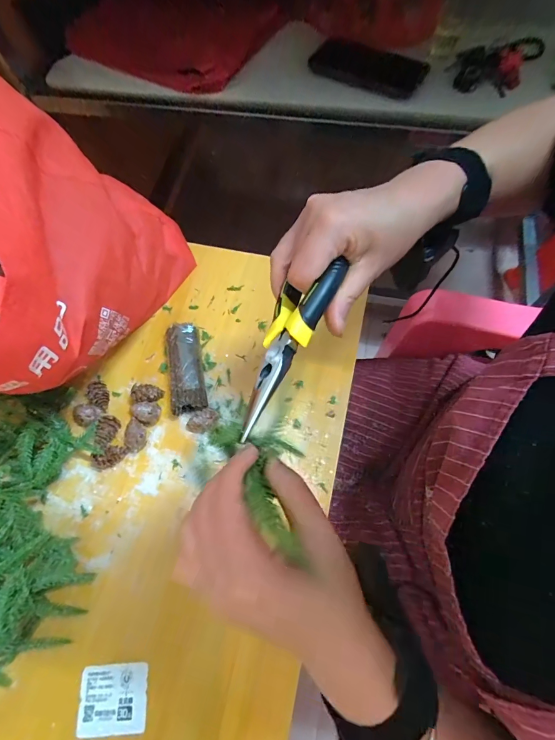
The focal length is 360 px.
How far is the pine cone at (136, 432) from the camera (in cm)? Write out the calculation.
Edge pixels: (134, 417), (128, 452)
Real size ~ 3.9 cm
Size in the image = sqrt((134 - 128)**2 + (452 - 417)**2) = 36 px
Distance = focal length * real size / size in the image = 360 * 3.9 / 36 = 39.0 cm
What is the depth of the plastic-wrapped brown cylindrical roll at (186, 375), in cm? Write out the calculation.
Edge pixels: (180, 323), (190, 412)
Real size ~ 10.3 cm
Size in the image = sqrt((190 - 180)**2 + (412 - 323)**2) = 90 px
Distance = focal length * real size / size in the image = 360 * 10.3 / 90 = 41.2 cm
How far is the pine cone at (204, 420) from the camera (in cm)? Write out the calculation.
Edge pixels: (187, 420), (217, 420)
Real size ~ 3.3 cm
Size in the image = 217 - 187 = 30 px
Distance = focal length * real size / size in the image = 360 * 3.3 / 30 = 39.6 cm
